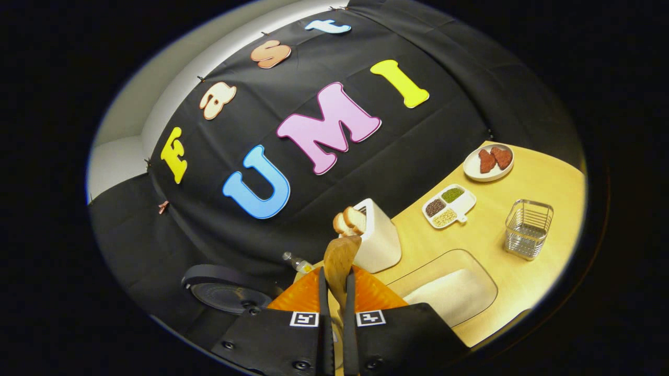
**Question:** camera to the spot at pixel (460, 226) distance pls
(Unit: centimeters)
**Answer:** Maybe 34.1 centimeters.

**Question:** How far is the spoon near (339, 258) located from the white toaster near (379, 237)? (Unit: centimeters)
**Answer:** Close to 30.0 centimeters.

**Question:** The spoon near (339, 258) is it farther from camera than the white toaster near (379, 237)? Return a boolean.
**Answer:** False

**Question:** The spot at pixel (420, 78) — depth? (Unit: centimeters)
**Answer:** It's roughly 51.9 centimeters from the lens.

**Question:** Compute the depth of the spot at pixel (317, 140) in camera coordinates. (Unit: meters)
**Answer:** The spot at pixel (317, 140) sits about 0.632 meters away.

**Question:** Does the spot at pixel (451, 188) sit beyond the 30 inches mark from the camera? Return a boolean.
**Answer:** False

